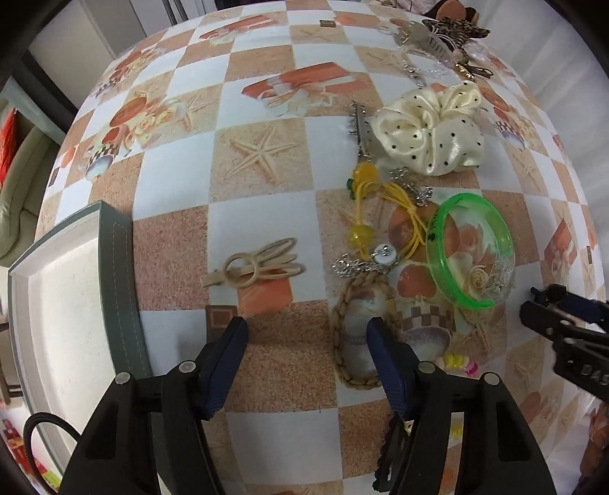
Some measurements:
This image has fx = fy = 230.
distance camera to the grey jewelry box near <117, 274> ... 0.108 m.
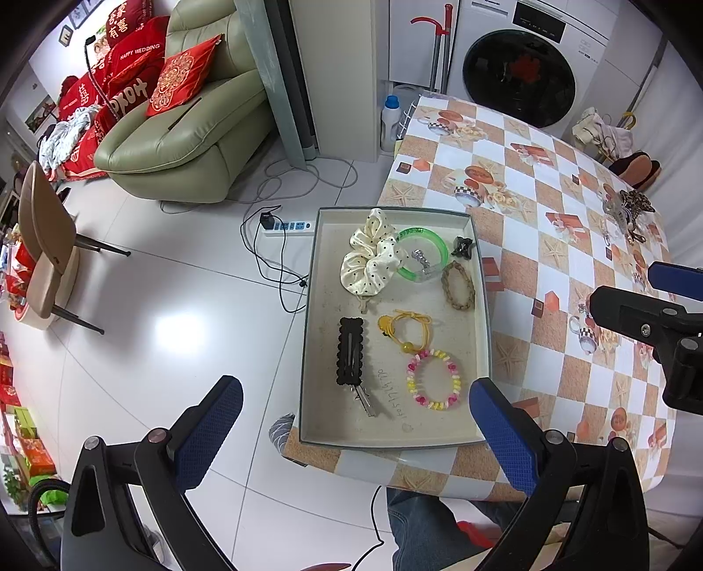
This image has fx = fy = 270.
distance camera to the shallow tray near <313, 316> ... 0.320 m.
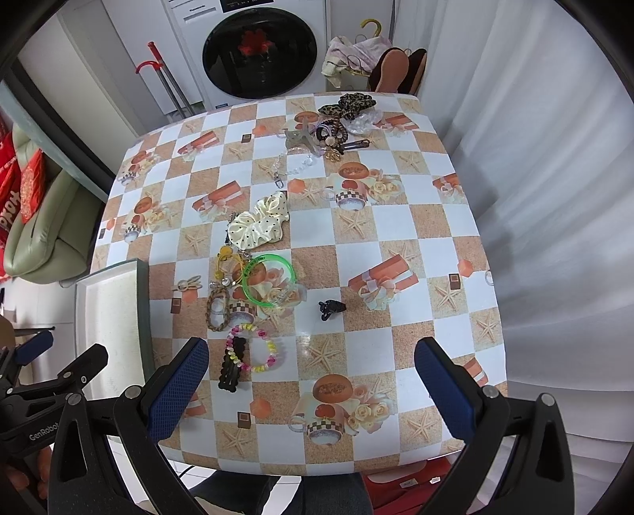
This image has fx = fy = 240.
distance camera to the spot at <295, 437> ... 0.278 m.
